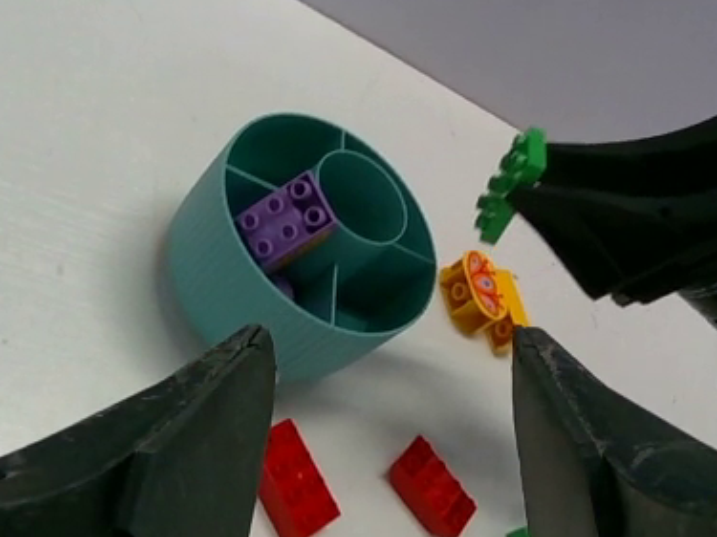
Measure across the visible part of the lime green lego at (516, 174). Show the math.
Actual size ≈ 6.4 cm
Opposite edges: (480, 233), (543, 133)
Apparent size = √((543 − 480)² + (233 − 133)²) = 118 px
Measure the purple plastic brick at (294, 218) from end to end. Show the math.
Actual size ≈ 4.6 cm
Opposite edges: (249, 248), (324, 199)
Apparent size = √((324 − 249)² + (248 − 199)²) = 90 px
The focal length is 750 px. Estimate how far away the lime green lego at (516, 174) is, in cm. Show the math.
Depth = focal length × actual size ÷ apparent size = 750 × 6.4 ÷ 118 = 40.7 cm
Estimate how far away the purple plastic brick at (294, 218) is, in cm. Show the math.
Depth = focal length × actual size ÷ apparent size = 750 × 4.6 ÷ 90 = 38.3 cm
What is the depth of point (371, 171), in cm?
44.3
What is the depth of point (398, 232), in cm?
43.1
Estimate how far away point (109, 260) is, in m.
0.434
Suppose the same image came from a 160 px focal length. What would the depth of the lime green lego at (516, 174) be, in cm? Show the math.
Depth = focal length × actual size ÷ apparent size = 160 × 6.4 ÷ 118 = 8.7 cm
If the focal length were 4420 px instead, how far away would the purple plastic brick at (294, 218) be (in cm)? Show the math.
Depth = focal length × actual size ÷ apparent size = 4420 × 4.6 ÷ 90 = 225.9 cm
